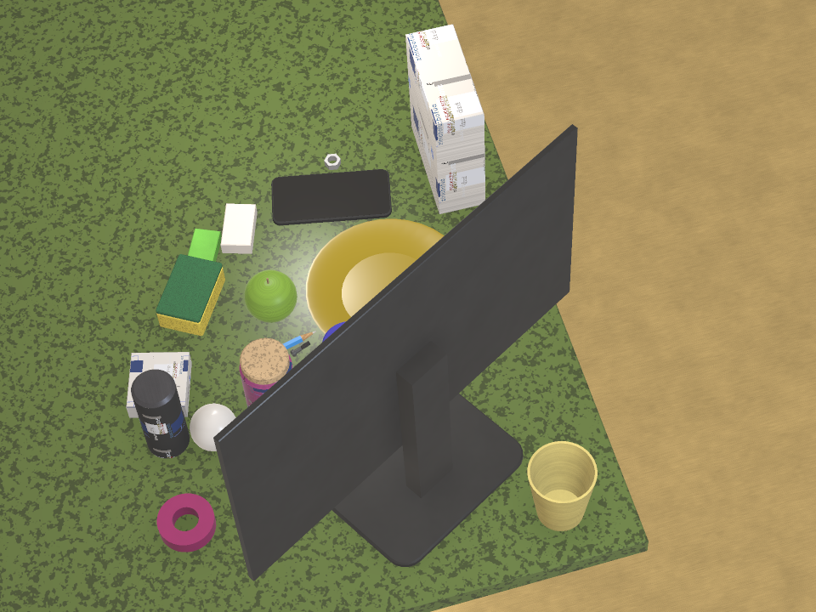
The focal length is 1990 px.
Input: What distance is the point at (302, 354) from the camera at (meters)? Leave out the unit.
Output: 2.52
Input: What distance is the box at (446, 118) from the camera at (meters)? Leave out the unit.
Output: 2.47
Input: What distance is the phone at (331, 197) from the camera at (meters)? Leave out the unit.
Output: 2.64
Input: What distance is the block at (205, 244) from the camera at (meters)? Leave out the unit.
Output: 2.60
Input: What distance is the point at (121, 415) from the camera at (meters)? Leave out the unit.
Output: 2.49
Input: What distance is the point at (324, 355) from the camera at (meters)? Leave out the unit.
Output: 2.02
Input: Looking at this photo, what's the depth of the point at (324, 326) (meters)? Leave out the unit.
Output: 2.53
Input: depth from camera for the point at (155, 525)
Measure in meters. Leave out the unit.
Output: 2.40
